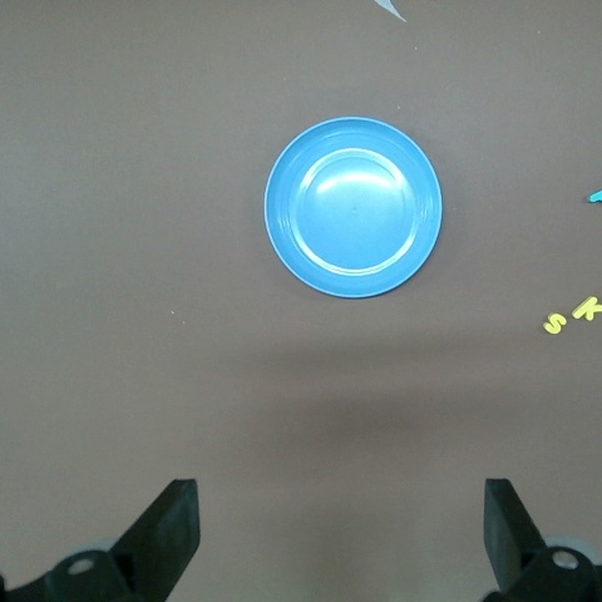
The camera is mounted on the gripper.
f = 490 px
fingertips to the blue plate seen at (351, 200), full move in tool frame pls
left: 1.6 cm, up: 14.9 cm, forward: 40.7 cm
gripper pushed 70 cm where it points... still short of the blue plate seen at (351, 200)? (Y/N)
N
